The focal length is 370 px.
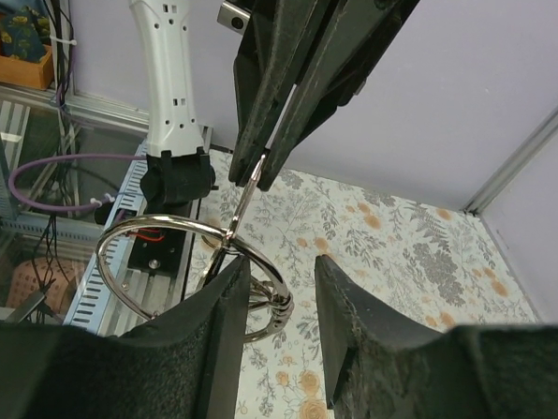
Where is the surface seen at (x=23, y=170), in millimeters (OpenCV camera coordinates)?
(-390, -60, 562)

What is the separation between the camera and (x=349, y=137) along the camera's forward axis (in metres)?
0.849

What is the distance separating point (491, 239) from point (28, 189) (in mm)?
975

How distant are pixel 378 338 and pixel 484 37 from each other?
0.821 meters

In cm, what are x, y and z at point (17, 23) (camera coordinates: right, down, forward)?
(-49.6, -35.2, 70.3)

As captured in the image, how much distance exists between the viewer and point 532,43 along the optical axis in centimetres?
71.0

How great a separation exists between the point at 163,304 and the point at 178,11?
0.369 m

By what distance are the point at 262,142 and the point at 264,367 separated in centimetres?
41.6

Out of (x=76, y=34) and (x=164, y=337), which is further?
(x=76, y=34)

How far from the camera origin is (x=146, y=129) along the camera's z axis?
76.6cm

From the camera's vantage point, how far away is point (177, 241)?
22.27 inches

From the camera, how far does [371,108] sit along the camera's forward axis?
79.3cm

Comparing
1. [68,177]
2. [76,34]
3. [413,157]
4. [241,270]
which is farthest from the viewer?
[413,157]

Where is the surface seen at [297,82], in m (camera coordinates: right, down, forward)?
(0.007, -0.046, 0.133)

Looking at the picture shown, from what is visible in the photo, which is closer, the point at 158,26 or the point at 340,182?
the point at 158,26

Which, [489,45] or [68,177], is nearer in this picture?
[68,177]

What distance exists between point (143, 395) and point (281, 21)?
119 mm

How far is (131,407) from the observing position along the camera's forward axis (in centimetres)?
4.4

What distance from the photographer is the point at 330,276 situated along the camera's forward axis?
0.116 metres

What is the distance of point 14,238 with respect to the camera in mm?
532

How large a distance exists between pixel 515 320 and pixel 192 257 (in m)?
0.638

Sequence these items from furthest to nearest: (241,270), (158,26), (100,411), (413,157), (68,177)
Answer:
1. (413,157)
2. (68,177)
3. (158,26)
4. (241,270)
5. (100,411)

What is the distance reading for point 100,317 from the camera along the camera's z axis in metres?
0.455
